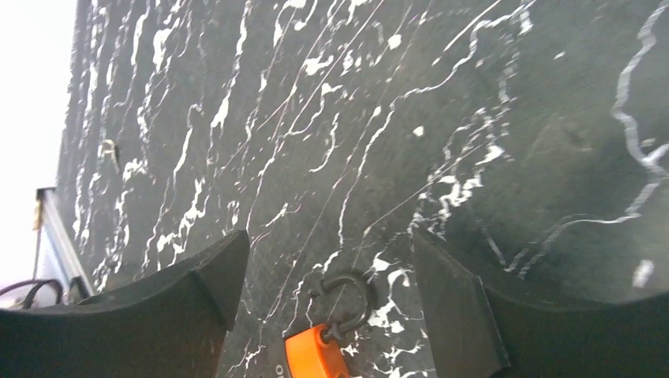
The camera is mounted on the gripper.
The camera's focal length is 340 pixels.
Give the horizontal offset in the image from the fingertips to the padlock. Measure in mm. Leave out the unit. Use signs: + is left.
17
